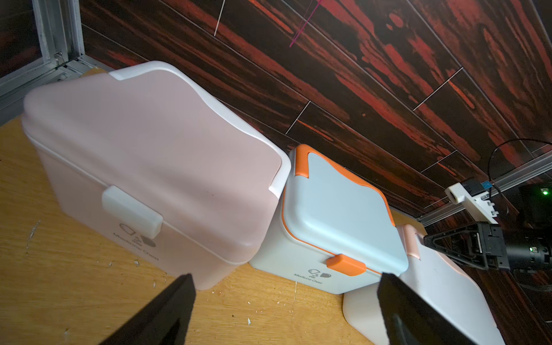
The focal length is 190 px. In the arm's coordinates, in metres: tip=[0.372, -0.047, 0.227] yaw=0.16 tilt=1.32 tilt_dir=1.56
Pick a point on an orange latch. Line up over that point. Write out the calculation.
Orange latch: pixel (347, 265)
Going straight down, the gripper lands at: (233, 312)
Error right in the image ≈ 0.151 m
Error up in the image ≈ 0.071 m
Image right, in the arm's axes = (cos(yaw), sin(yaw)) = (cos(0.16), sin(0.16)) = (0.987, 0.159)
Image up, in the arm's axes = (-sin(yaw), cos(yaw)) = (-0.159, 0.987)
Move = error right · image right + error up · image up = 0.151 · (0.987, 0.159) + 0.071 · (-0.159, 0.987) = (0.138, 0.094) m
New position = tip + move = (0.372, -0.047) + (0.138, 0.094) = (0.510, 0.047) m
Length of the move = √(0.138² + 0.094²) = 0.167 m
Lined up before moving (within 0.02 m)? 0.167 ≥ 0.02, so no
